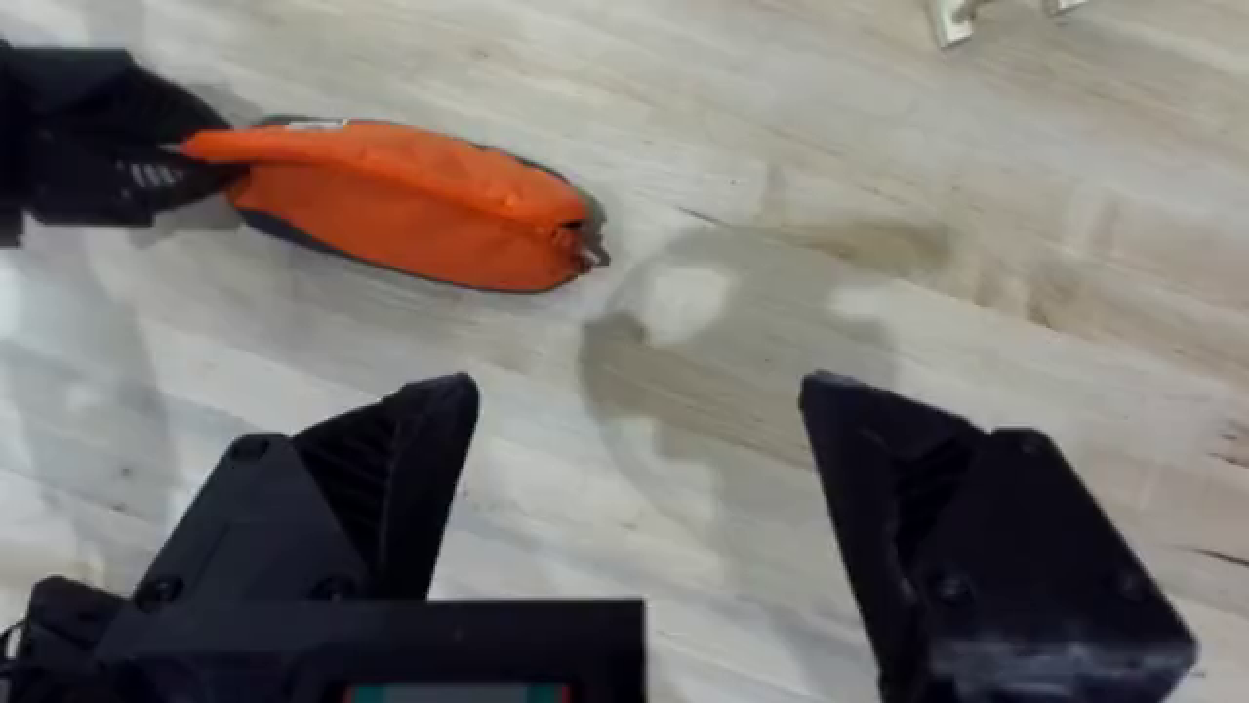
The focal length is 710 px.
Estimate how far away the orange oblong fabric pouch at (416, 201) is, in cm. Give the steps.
Physical span ≈ 22.3 cm
Endpoints: (185, 141), (584, 245)
Span in the image = √((584 - 185)² + (245 - 141)²) = 412 px
Distance from the camera = focal length · physical span / span in the image = 710 · 22.3 / 412 = 38.4 cm
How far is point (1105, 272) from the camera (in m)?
0.445
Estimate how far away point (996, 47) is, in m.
0.439
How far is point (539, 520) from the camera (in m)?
0.481
